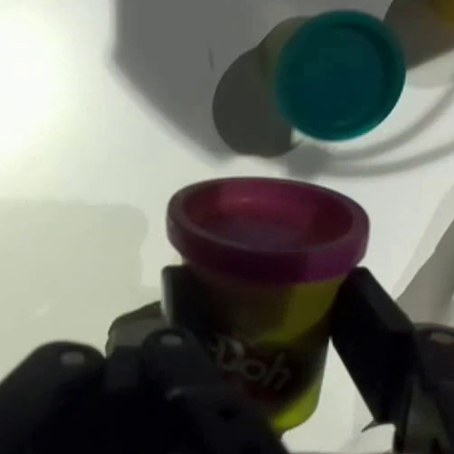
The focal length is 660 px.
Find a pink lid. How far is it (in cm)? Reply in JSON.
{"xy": [259, 229], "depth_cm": 18.3}
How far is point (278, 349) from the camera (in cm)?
15.8
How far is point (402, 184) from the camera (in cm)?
33.6
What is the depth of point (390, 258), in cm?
35.2
